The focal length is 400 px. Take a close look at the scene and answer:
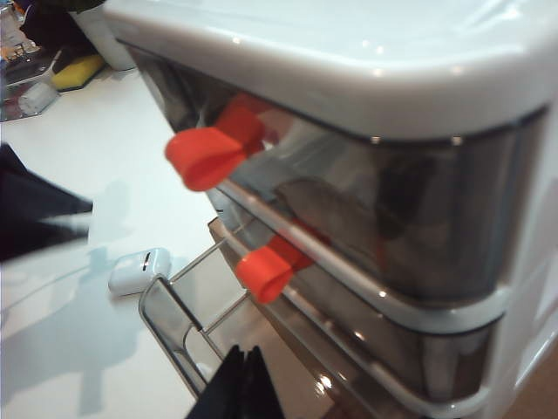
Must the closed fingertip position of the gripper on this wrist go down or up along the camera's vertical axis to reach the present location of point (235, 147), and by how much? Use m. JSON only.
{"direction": "up", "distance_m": 0.050}

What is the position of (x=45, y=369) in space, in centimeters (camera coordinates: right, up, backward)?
(-20.6, -13.9, -34.3)

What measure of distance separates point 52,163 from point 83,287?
31.1 cm

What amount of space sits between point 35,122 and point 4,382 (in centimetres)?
58.8

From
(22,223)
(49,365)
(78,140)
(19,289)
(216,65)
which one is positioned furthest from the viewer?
(78,140)

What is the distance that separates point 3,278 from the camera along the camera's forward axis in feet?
1.477

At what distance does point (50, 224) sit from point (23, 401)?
0.498 ft

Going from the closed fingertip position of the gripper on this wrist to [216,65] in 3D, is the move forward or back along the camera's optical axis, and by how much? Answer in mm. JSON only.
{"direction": "back", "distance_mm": 23}

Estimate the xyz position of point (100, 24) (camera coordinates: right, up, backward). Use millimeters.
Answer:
(-355, 355, -772)

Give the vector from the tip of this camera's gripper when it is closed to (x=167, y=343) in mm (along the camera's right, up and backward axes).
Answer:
(-39, -19, -68)

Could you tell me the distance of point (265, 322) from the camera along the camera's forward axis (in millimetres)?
316

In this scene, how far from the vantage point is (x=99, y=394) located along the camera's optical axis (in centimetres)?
31.2

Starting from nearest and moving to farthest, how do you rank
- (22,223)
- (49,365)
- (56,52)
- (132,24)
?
1. (132,24)
2. (22,223)
3. (49,365)
4. (56,52)

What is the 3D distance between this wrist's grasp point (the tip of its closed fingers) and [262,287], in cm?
1.9

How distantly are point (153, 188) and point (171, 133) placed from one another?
12.8 cm

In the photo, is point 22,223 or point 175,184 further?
point 175,184

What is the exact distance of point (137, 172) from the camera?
0.538 meters

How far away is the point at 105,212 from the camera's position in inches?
19.27

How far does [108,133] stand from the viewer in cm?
64.9

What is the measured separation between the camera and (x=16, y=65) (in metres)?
0.920

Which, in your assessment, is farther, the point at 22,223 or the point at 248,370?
the point at 22,223

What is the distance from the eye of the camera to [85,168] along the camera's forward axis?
23.06 inches

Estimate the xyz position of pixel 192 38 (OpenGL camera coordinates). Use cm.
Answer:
(-1.7, 3.2, -7.5)

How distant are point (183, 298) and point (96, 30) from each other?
78.9 centimetres

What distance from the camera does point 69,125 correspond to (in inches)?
28.27

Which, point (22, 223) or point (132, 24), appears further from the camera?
point (22, 223)

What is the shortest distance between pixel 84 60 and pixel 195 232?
69.0 centimetres
